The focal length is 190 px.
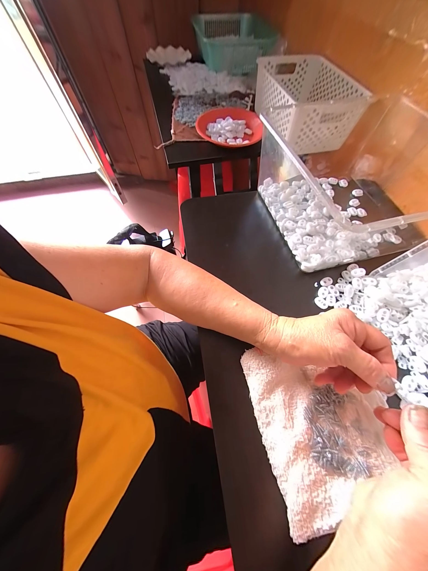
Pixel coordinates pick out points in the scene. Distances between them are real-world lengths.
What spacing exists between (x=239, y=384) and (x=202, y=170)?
648mm

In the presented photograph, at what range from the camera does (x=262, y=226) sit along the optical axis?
0.410 metres

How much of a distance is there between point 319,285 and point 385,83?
1.200 metres

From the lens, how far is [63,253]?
20.0 centimetres

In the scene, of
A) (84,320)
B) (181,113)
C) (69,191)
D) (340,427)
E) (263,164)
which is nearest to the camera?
(84,320)

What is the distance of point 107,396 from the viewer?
0.192 metres

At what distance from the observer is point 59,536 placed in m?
0.133

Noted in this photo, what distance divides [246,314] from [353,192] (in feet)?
1.474

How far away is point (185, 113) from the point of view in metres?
0.604

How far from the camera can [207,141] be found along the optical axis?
53.3cm

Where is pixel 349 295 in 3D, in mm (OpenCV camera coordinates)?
(235, 17, 324)

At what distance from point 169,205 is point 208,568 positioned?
1.903 m

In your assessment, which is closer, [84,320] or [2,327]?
[2,327]

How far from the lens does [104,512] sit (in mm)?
155

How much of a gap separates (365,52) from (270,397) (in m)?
1.257

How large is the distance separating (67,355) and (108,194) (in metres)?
1.712

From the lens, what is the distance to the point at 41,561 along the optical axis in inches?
4.76

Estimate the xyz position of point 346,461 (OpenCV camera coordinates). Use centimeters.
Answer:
(15.4, 20.6, 21.7)

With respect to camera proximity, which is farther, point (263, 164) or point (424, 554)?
point (263, 164)

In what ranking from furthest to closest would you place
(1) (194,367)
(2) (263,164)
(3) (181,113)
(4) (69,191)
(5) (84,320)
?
1. (4) (69,191)
2. (3) (181,113)
3. (1) (194,367)
4. (2) (263,164)
5. (5) (84,320)

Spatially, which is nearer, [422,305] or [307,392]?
[307,392]

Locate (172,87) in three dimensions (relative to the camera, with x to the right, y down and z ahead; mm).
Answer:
(-154, -740, 696)

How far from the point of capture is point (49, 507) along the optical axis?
0.443ft
